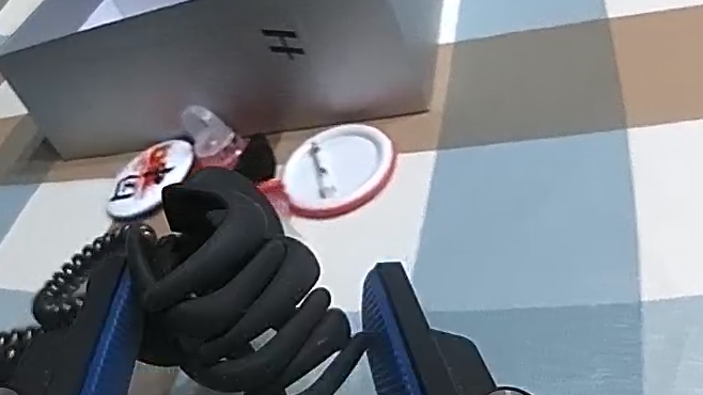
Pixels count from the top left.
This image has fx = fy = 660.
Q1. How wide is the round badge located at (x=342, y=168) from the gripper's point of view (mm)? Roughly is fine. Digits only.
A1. 39

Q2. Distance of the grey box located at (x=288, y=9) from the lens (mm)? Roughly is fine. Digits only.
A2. 217

